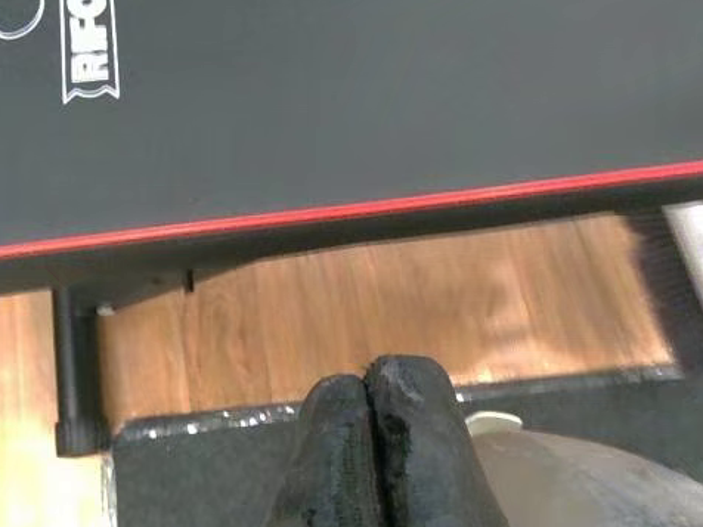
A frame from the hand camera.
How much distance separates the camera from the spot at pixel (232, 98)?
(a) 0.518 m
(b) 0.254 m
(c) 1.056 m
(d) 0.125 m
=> b
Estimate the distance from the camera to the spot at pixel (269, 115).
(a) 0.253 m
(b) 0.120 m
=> a
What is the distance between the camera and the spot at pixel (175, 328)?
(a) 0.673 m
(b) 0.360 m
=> a
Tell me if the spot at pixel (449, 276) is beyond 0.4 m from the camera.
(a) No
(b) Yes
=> b
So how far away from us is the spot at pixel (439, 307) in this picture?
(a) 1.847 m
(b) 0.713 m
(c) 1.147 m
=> b
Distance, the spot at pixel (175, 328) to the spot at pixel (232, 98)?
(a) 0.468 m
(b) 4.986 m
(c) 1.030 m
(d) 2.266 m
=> a
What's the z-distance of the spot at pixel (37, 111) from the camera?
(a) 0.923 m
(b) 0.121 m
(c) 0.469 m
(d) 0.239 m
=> d
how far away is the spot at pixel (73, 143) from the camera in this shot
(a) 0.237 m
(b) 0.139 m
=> a
